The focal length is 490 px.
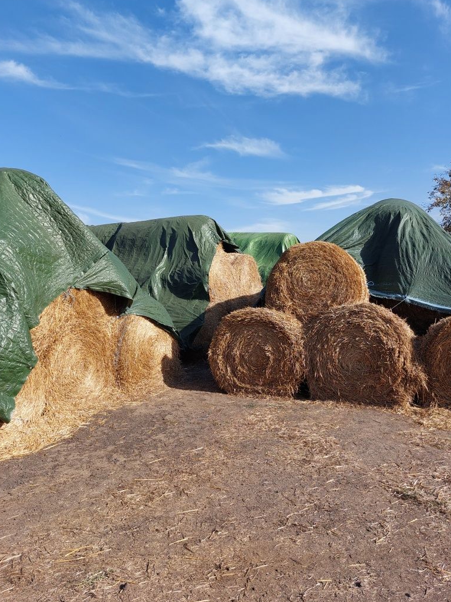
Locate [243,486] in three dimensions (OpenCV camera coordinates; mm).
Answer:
(128, 1345, 3593)

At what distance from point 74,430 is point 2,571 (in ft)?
8.19

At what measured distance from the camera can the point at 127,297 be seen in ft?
21.1

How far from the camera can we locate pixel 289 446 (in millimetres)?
4412

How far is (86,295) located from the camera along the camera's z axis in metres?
6.05

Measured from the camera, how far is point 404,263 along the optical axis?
24.9ft

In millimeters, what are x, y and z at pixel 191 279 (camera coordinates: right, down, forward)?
(-578, -366, 8387)

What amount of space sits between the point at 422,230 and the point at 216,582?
6822mm

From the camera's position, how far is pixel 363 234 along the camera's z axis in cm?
833

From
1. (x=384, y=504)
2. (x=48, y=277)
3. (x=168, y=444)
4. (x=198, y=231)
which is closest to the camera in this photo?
(x=384, y=504)

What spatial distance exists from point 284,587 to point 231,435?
2.30 m

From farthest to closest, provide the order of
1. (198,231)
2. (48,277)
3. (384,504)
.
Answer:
(198,231) > (48,277) > (384,504)

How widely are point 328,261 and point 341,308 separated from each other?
716 millimetres

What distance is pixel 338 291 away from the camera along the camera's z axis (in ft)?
20.6

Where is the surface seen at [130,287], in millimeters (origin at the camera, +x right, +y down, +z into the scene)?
(-1290, -178, 6668)

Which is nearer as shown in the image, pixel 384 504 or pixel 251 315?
pixel 384 504

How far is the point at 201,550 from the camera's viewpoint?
9.11 feet

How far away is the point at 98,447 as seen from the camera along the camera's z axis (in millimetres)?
4596

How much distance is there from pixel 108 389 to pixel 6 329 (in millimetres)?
2033

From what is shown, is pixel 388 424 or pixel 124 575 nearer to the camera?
pixel 124 575

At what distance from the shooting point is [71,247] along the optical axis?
5.87 meters

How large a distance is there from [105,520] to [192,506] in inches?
22.3

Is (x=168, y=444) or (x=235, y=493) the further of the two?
(x=168, y=444)
